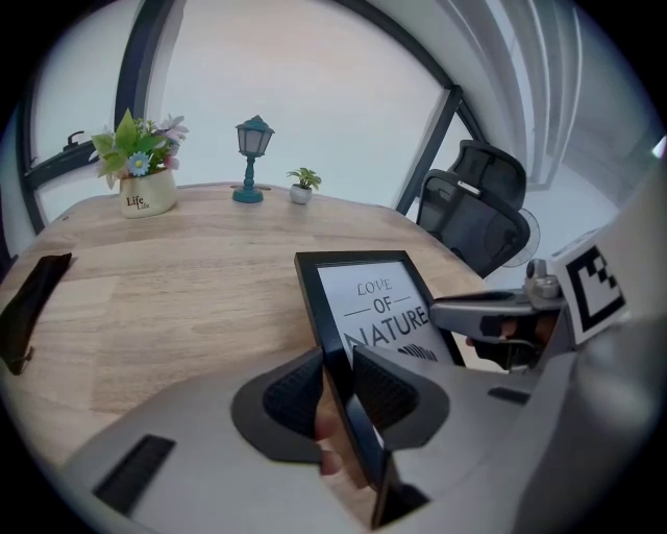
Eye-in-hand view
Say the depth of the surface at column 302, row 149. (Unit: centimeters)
about 66.6 centimeters
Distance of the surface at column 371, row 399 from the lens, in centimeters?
about 7.9 centimeters
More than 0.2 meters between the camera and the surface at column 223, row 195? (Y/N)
Y
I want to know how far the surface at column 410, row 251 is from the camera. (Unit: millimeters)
about 385 millimeters
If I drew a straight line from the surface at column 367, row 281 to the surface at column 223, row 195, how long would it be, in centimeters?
about 40.0 centimeters
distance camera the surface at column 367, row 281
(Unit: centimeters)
about 14.5 centimeters
